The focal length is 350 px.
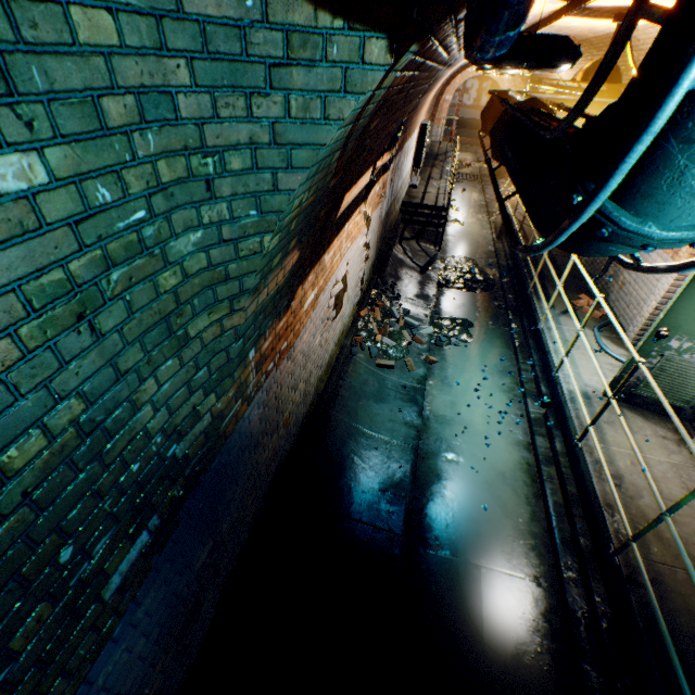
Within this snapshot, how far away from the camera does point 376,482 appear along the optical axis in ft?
14.5

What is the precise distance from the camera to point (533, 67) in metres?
1.83

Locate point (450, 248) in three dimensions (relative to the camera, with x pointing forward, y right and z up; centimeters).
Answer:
(1083, 320, 310)

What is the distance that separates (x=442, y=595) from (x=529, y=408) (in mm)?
3189

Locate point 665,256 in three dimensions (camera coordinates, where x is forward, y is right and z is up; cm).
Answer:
(530, 485, 138)

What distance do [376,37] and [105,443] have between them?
177 centimetres

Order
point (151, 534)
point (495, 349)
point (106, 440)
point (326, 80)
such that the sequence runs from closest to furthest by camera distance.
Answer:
1. point (106, 440)
2. point (326, 80)
3. point (151, 534)
4. point (495, 349)

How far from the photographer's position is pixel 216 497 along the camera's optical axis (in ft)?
7.39

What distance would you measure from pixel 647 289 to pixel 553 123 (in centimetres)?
483

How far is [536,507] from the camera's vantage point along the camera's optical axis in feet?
14.6

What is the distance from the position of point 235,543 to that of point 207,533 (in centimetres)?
62

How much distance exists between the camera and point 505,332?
7.43m

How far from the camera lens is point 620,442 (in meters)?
4.09

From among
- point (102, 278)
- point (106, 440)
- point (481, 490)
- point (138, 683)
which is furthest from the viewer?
point (481, 490)

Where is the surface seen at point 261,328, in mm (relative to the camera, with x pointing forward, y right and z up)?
(2230, -554, 122)

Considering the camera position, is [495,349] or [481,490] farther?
[495,349]

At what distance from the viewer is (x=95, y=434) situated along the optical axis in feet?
3.97

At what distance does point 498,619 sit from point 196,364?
3.95 m

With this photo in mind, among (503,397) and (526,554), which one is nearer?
(526,554)

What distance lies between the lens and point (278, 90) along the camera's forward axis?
133 centimetres

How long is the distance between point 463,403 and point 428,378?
742 millimetres

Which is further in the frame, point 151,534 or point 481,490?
point 481,490

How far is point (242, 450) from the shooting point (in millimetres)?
2510
